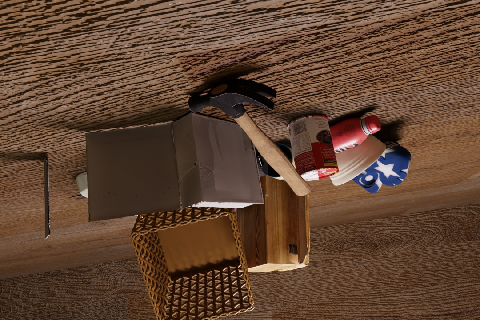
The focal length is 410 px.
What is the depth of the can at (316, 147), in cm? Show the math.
Opposite edges: (305, 115), (318, 179)
Physical size ≈ 13.6 cm
Size in the image = √((318 - 305)² + (179 - 115)²) = 65 px
Depth = focal length · physical size / size in the image = 410 · 13.6 / 65 = 85.8 cm
